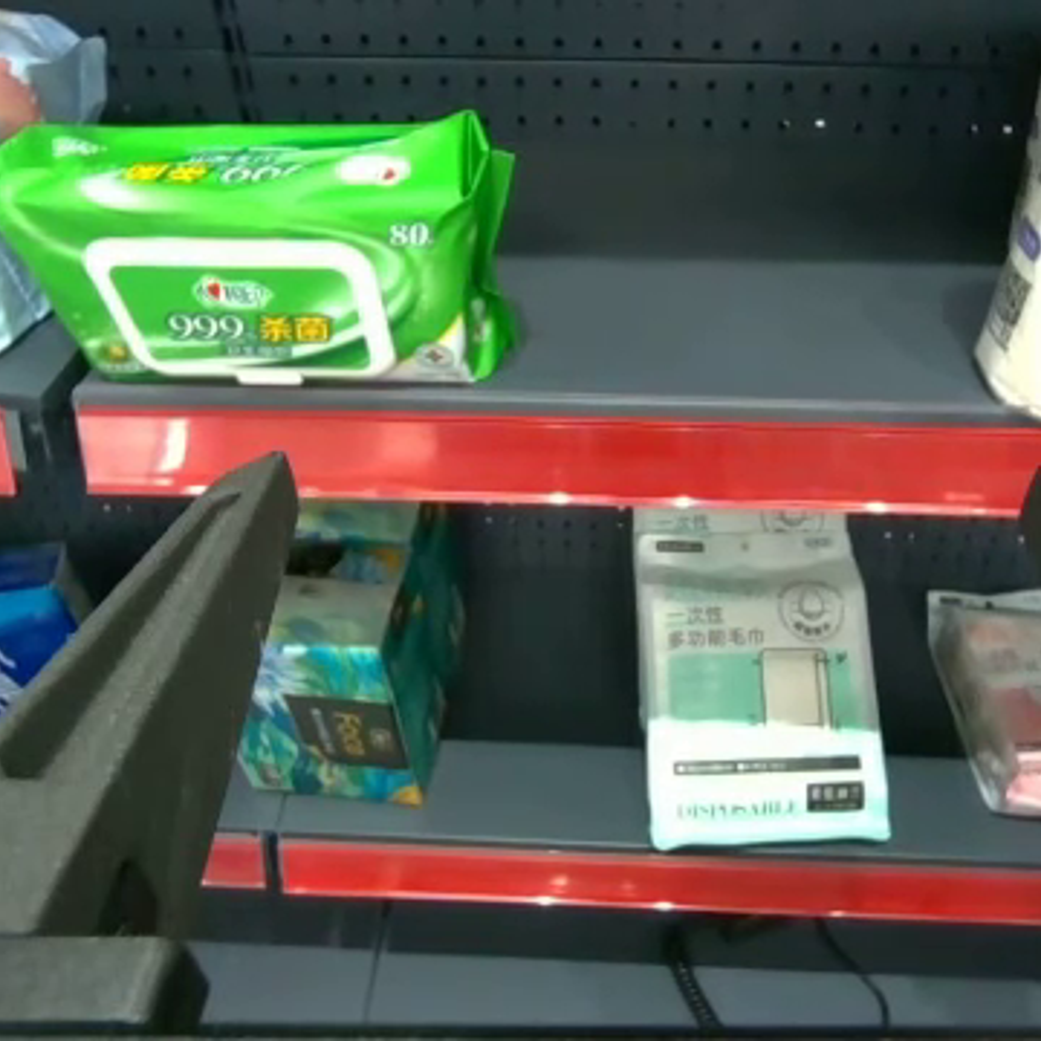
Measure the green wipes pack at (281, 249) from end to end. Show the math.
True span: about 18.2 cm
Edge pixels: (22, 254), (494, 246)
Span in the image = sqrt((494 - 22)^2 + (254 - 246)^2) = 472 px
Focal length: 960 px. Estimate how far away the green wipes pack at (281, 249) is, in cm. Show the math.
Depth = focal length * true span / span in the image = 960 * 18.2 / 472 = 37.0 cm
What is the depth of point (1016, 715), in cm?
73.6
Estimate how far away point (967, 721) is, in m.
0.754
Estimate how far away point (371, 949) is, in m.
0.957
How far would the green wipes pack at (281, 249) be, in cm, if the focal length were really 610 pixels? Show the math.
Depth = focal length * true span / span in the image = 610 * 18.2 / 472 = 23.5 cm
